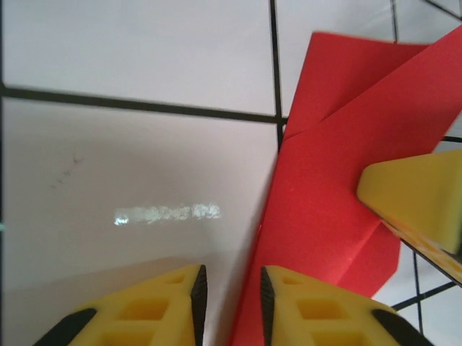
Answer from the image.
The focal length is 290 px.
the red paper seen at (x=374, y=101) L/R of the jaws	right
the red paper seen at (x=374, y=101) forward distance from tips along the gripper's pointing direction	0.063 m
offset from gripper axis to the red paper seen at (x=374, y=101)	right: 0.064 m, up: 0.045 m
